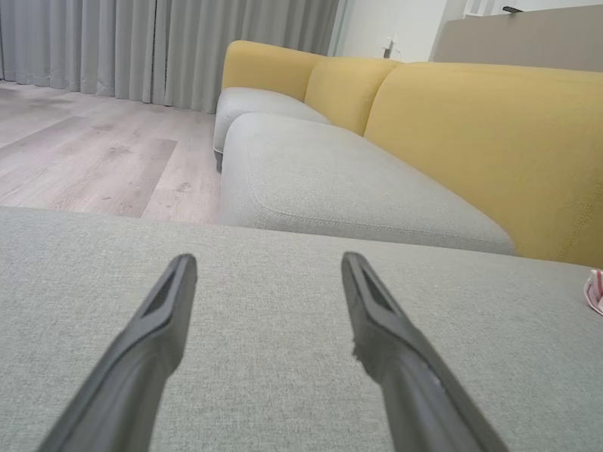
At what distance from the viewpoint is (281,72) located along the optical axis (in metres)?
2.63

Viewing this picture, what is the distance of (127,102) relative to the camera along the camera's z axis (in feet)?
10.22

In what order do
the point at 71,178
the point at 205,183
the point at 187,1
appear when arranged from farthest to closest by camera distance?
the point at 187,1 → the point at 205,183 → the point at 71,178

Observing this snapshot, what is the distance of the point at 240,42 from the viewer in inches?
104.48

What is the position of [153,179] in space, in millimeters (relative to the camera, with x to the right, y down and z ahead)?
(-636, -201, 1541)

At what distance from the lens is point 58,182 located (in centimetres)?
130.1

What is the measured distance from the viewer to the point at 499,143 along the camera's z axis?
0.91m

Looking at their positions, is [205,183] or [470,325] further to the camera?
[205,183]

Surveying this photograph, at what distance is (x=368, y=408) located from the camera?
0.738 ft

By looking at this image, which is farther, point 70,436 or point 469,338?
point 469,338

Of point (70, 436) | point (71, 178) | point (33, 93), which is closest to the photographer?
point (70, 436)

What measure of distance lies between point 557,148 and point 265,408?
2.656 ft

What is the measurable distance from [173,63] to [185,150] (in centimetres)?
157.9

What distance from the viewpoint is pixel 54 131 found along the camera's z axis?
6.150ft

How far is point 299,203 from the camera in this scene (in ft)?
2.14

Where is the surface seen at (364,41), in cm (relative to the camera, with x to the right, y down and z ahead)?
(43.1, -128.6, 263.6)

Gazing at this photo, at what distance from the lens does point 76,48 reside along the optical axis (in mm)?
2984

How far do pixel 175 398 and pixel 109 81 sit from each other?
11.908ft

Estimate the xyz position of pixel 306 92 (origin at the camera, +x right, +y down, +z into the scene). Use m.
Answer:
(0.028, -0.954, 2.679)

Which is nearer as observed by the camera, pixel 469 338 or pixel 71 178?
pixel 469 338

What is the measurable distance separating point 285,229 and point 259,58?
91.46 inches

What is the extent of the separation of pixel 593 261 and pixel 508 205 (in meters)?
0.19

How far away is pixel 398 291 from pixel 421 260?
0.306 ft
